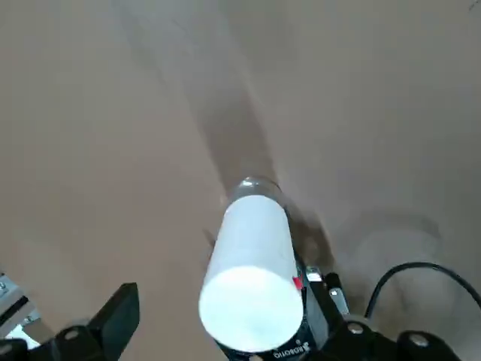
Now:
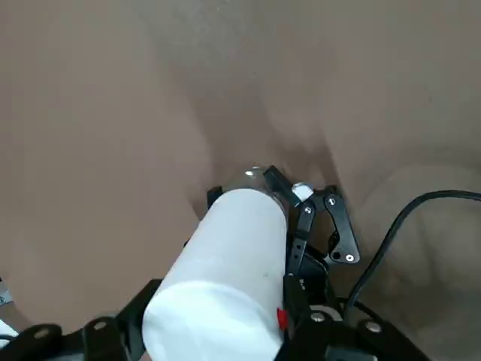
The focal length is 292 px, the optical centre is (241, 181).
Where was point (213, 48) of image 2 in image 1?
[212, 81]
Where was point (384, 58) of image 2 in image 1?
[356, 80]
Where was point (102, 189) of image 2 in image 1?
[120, 209]
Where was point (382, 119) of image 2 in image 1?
[359, 130]
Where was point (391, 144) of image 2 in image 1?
[367, 150]
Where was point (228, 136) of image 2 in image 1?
[230, 154]
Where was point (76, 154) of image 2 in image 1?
[94, 181]
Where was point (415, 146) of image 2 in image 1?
[387, 150]
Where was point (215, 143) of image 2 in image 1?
[219, 161]
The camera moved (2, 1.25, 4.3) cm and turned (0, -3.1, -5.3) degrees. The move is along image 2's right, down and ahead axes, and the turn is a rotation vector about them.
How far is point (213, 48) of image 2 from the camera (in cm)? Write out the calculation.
Same point in image 1: (212, 81)
Lens distortion: small
With the camera's turn undone = (212, 81) rotated by (0, 3.1, 5.3) degrees = (237, 80)
Disparity in y = 80 - 48 = 32 px
Pixels from centre = 80 - 181 = -101 px
Depth = (focal length * move down - pixels from centre * move ahead) / disparity = (292 * 1.25 - (-101) * 4.3) / 32 = (365 - (-434.3)) / 32 = 799.3 / 32 = 25.0 cm
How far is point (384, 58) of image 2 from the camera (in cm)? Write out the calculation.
Same point in image 1: (356, 80)
Lens distortion: small
With the camera's turn undone = (356, 80) rotated by (0, 3.1, 5.3) degrees = (384, 90)
Disparity in y = 90 - 58 = 32 px
Pixels from centre = 90 - 181 = -91 px
Depth = (focal length * move down - pixels from centre * move ahead) / disparity = (292 * 1.25 - (-91) * 4.3) / 32 = (365 - (-391.3)) / 32 = 756.3 / 32 = 23.6 cm
